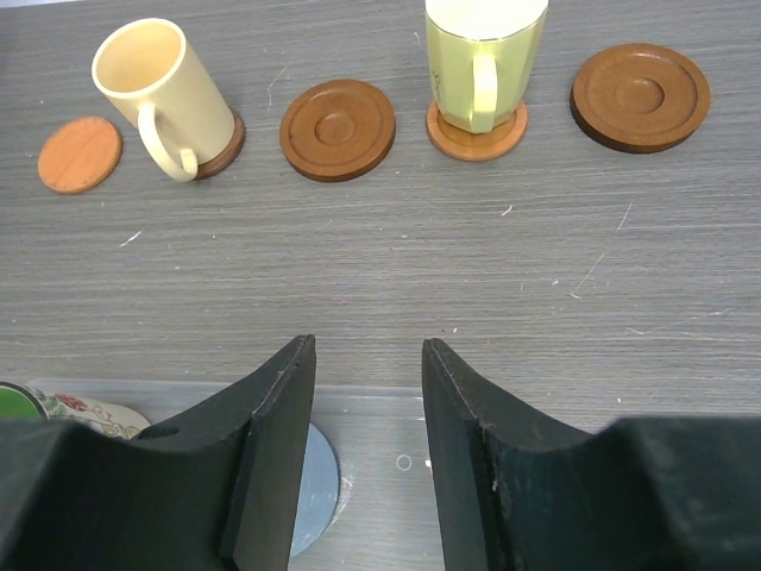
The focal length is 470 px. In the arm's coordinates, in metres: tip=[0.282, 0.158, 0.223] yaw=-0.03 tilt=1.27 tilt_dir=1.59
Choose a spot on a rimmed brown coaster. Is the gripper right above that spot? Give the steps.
Rimmed brown coaster: at (640, 98)
Going straight down, the gripper lands at: (417, 423)
Error right in the picture ≈ 0.204 m
Error up in the picture ≈ 0.266 m
Picture right, in the arm's axes = (cos(yaw), sin(yaw)) = (cos(-0.03), sin(-0.03)) = (1.000, -0.030)
Picture up, in the arm's axes = (-sin(yaw), cos(yaw)) = (0.030, 1.000)
Move = error right × picture right + error up × picture up = 0.204 × (1.000, -0.030) + 0.266 × (0.030, 1.000) = (0.212, 0.260) m
New position = tip + move = (0.282, 0.158) + (0.212, 0.260) = (0.494, 0.418) m
Distance to move = √(0.212² + 0.260²) = 0.335 m
Lined up (within 0.02 m)? 0.335 ≥ 0.02, so no
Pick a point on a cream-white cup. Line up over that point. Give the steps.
Cream-white cup: at (149, 71)
Going straight down, the gripper lands at: (417, 423)
Error right in the picture ≈ -0.220 m
Error up in the picture ≈ 0.298 m
Picture right, in the arm's axes = (cos(yaw), sin(yaw)) = (cos(-0.03), sin(-0.03)) = (1.000, -0.030)
Picture up, in the arm's axes = (-sin(yaw), cos(yaw)) = (0.030, 1.000)
Move = error right × picture right + error up × picture up = -0.220 × (1.000, -0.030) + 0.298 × (0.030, 1.000) = (-0.211, 0.305) m
New position = tip + move = (0.282, 0.158) + (-0.211, 0.305) = (0.071, 0.463) m
Distance to move = √((-0.211)² + 0.305²) = 0.371 m
Lined up already (within 0.02 m)? 0.371 ≥ 0.02, so no
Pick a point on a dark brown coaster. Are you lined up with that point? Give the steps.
Dark brown coaster: at (212, 167)
Going straight down, the gripper lands at: (417, 423)
Error right in the picture ≈ -0.183 m
Error up in the picture ≈ 0.237 m
Picture right, in the arm's axes = (cos(yaw), sin(yaw)) = (cos(-0.03), sin(-0.03)) = (1.000, -0.030)
Picture up, in the arm's axes = (-sin(yaw), cos(yaw)) = (0.030, 1.000)
Move = error right × picture right + error up × picture up = -0.183 × (1.000, -0.030) + 0.237 × (0.030, 1.000) = (-0.176, 0.242) m
New position = tip + move = (0.282, 0.158) + (-0.176, 0.242) = (0.106, 0.400) m
Distance to move = √((-0.176)² + 0.242²) = 0.299 m
Lined up (within 0.02 m)? 0.299 ≥ 0.02, so no
